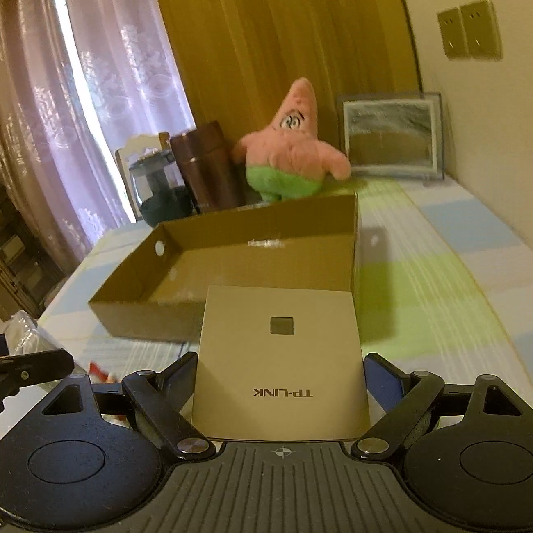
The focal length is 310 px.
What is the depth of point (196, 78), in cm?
51.9
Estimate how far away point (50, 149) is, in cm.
129.2
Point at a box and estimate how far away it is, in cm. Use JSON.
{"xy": [279, 367], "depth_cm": 13.2}
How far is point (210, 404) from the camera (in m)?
0.118
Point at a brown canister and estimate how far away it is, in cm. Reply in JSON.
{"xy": [200, 150], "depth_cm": 53.1}
